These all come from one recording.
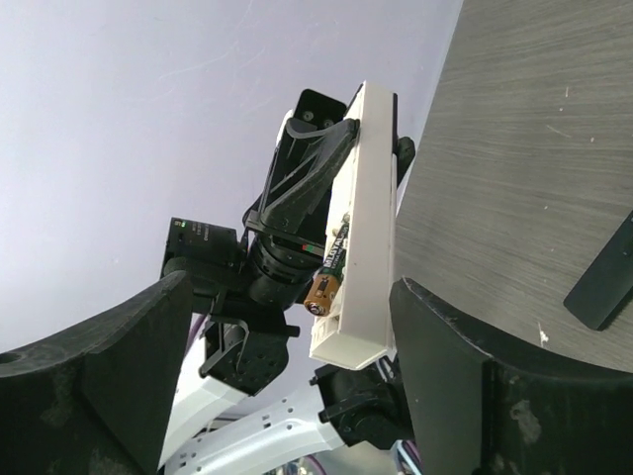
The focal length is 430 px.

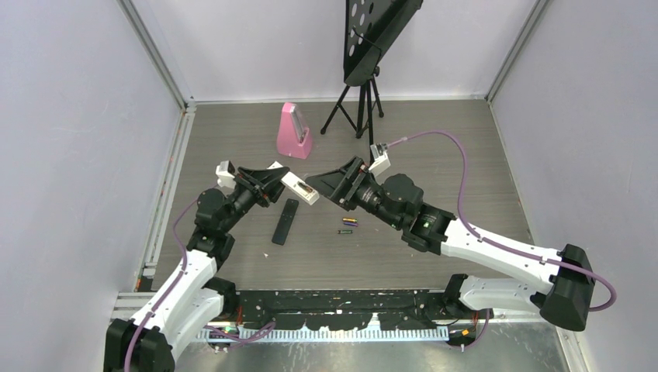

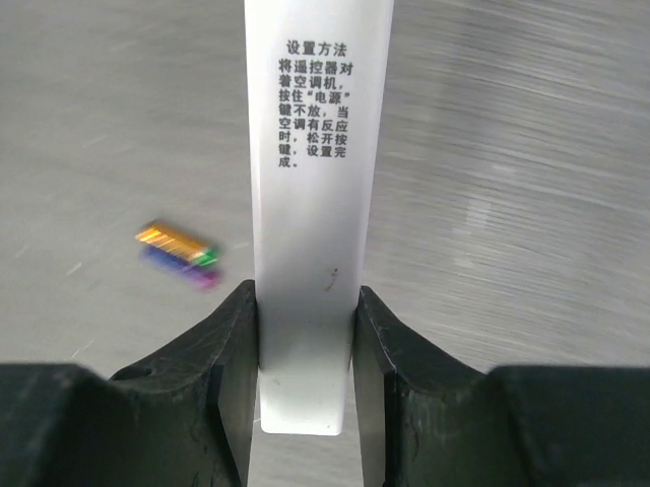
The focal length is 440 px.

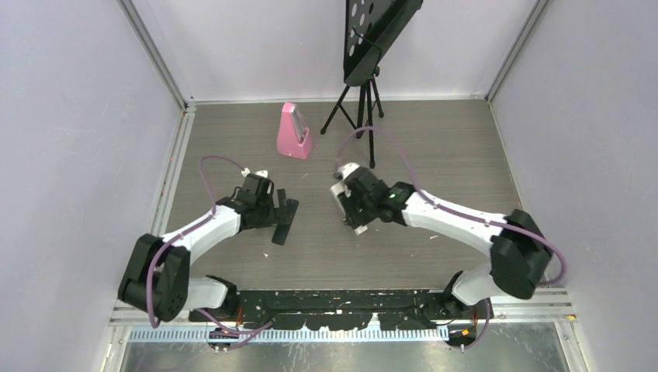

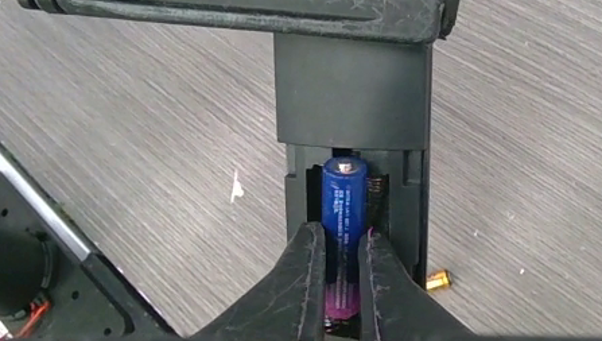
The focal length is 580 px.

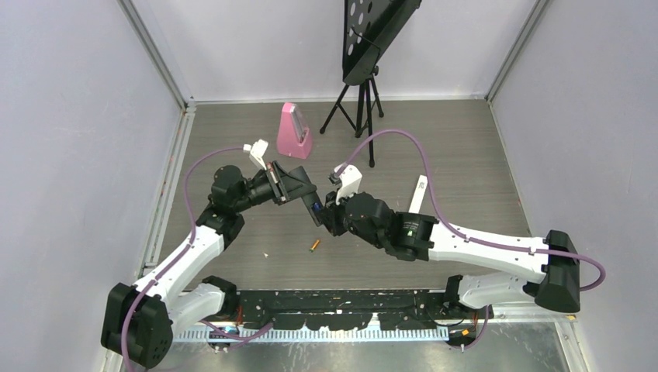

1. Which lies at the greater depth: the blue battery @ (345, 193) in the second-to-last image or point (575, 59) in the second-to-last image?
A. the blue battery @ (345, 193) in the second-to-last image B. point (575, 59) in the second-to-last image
B. point (575, 59) in the second-to-last image
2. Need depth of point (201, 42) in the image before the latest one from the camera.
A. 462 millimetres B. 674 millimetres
A. 462 millimetres
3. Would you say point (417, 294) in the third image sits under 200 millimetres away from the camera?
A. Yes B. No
B. No
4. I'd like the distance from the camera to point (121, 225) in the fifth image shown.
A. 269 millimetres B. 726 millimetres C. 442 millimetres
C. 442 millimetres
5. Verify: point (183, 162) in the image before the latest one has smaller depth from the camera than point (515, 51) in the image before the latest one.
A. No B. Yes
A. No
